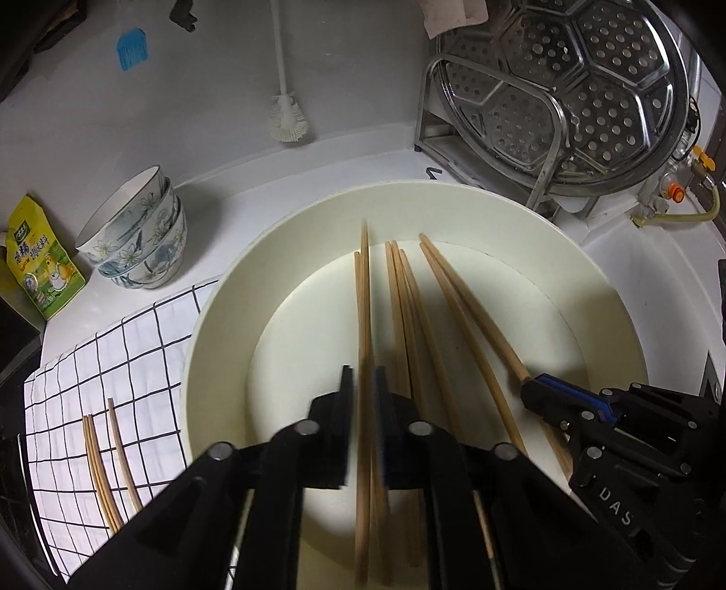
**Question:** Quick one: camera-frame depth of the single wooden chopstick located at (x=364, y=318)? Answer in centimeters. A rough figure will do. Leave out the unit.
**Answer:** 19

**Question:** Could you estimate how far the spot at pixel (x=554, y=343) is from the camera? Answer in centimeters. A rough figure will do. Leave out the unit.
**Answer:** 18

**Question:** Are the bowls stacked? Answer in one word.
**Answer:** Yes

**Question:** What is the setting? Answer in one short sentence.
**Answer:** It is a white kitchen counter or sink area.

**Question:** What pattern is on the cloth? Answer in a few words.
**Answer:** Black grid lines on white

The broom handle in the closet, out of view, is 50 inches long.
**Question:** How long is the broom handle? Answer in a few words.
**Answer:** 50 inches

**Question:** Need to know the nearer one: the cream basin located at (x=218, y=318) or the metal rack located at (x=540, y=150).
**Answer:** cream basin

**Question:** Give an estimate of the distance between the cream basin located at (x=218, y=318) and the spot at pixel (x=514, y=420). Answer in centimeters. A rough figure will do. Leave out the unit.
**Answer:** 20

